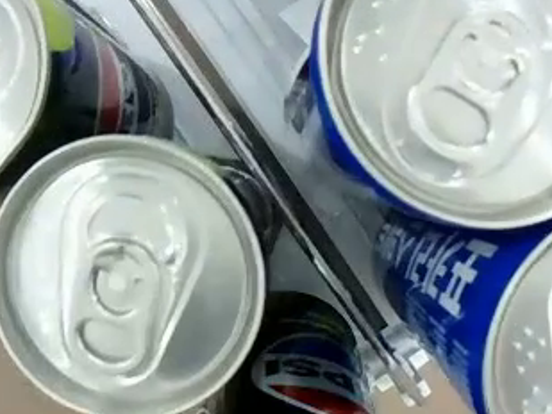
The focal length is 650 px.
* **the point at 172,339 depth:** 11.2 centimeters.
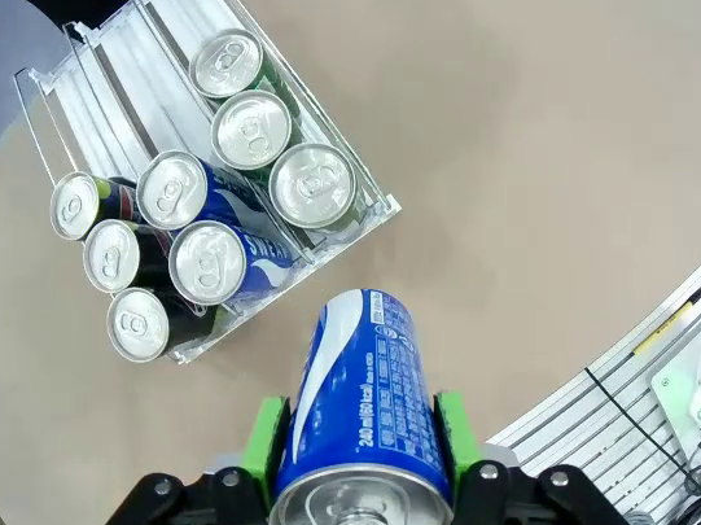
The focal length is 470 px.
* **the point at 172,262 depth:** 27.7 centimeters.
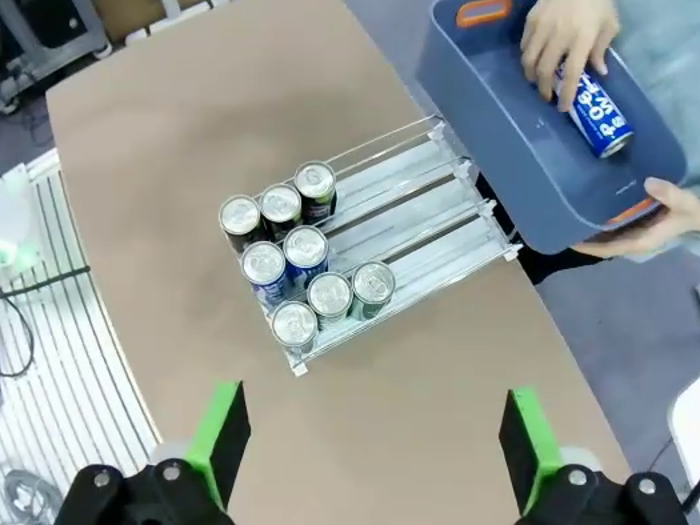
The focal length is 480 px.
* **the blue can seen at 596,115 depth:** 44.8 centimeters.
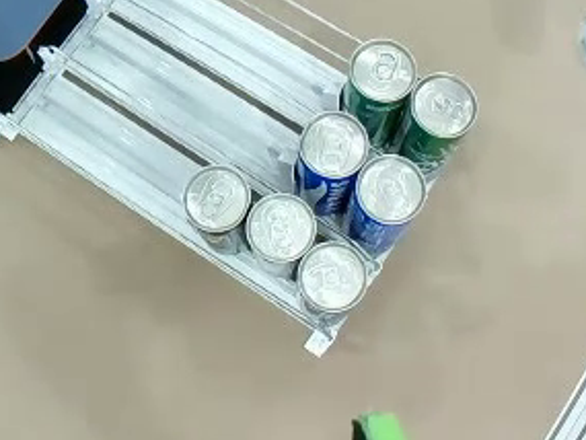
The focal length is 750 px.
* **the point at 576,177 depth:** 68.9 centimeters.
